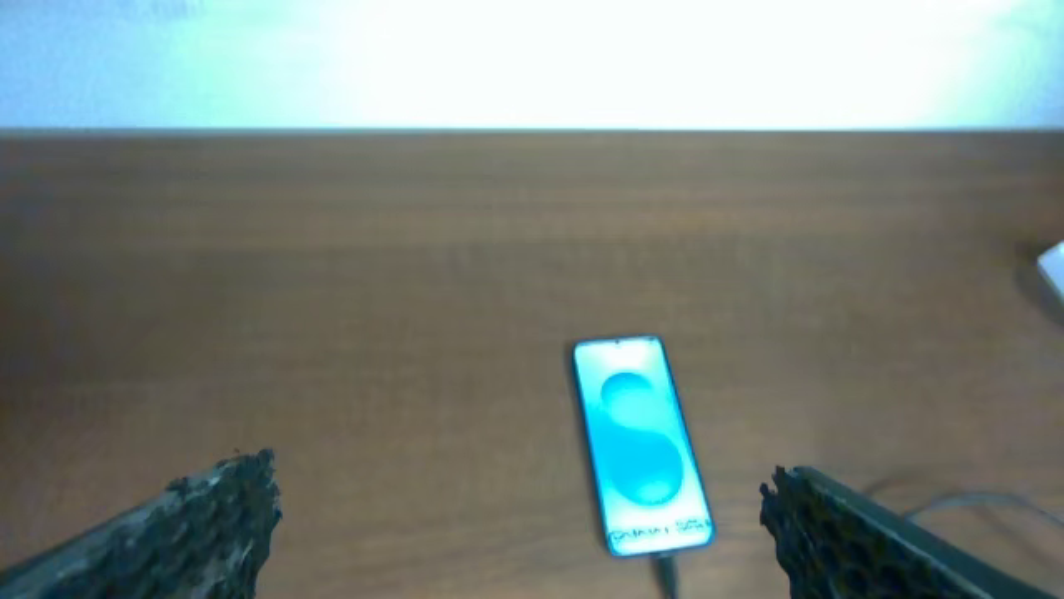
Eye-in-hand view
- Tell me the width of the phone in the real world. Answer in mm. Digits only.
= 75
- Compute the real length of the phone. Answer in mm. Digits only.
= 159
